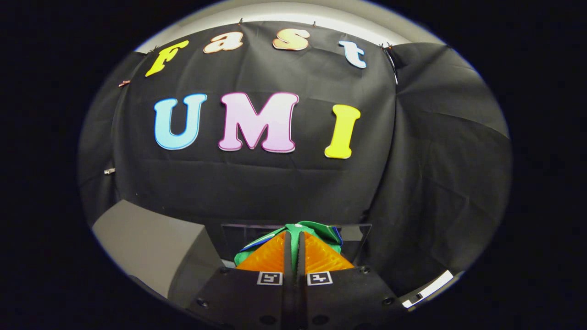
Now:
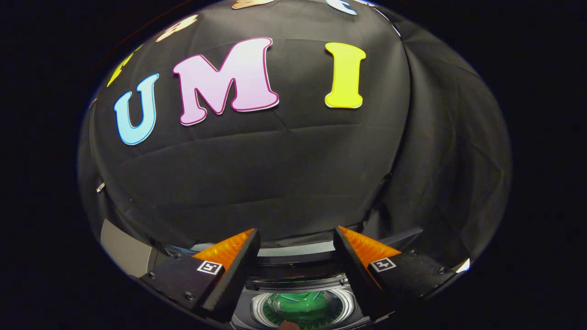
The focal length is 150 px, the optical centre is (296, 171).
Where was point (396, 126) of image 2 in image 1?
[376, 172]
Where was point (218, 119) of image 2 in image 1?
[249, 152]
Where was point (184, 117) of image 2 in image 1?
[223, 143]
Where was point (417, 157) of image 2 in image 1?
[390, 195]
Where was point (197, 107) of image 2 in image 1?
[235, 138]
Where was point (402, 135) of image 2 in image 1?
[381, 179]
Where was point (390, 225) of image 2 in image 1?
[368, 250]
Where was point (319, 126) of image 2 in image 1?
[318, 169]
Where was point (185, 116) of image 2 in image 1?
[224, 142]
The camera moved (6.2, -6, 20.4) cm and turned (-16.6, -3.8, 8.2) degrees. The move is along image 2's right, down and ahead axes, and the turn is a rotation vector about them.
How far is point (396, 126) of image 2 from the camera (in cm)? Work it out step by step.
In image 1: (376, 172)
Lens distortion: too large to triangulate
Estimated depth ~ 55.9 cm
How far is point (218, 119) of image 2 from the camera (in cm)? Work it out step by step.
In image 1: (249, 152)
Lens distortion: too large to triangulate
Estimated depth ~ 44.1 cm
